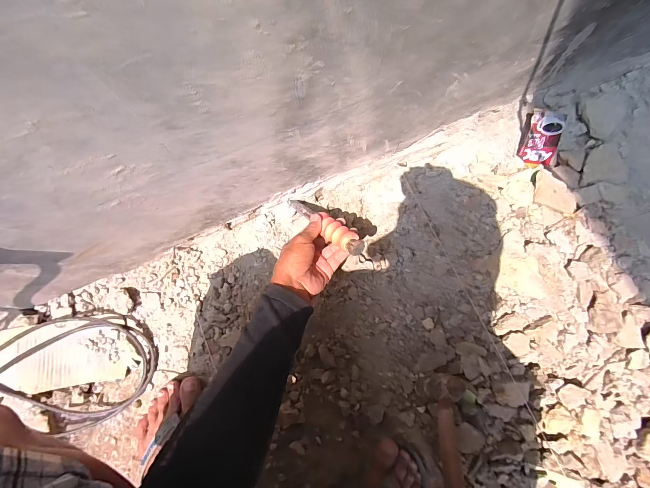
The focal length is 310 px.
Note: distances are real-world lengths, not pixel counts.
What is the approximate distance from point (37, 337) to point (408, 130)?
73.7cm

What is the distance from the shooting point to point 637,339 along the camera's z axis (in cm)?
56.9

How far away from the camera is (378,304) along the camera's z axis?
603 millimetres

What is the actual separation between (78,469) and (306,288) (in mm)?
274

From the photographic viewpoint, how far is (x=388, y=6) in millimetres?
282

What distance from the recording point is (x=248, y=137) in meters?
0.38

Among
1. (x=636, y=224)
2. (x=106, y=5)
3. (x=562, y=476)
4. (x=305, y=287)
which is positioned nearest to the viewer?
(x=106, y=5)

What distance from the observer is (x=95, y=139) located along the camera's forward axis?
0.968 ft

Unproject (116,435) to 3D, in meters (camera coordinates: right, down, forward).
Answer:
(-0.367, 0.336, 0.552)

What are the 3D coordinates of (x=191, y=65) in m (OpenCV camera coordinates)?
(-0.111, -0.149, 0.262)

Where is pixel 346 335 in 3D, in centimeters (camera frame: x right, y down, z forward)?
(4.0, 17.1, 58.8)

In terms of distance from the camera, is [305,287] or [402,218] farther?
[402,218]

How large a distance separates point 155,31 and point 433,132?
0.47 m

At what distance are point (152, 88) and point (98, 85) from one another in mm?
38

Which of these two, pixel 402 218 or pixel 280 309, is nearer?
pixel 280 309

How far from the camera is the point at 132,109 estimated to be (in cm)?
27.9

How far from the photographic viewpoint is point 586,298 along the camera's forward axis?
0.58 m

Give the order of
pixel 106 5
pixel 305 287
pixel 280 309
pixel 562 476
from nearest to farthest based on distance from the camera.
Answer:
1. pixel 106 5
2. pixel 280 309
3. pixel 305 287
4. pixel 562 476

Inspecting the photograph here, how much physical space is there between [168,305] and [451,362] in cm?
54.3

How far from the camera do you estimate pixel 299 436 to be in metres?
0.54

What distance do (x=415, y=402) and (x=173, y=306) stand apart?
18.92 inches

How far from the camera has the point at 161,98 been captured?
0.28 m

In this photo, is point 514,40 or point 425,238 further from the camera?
point 425,238
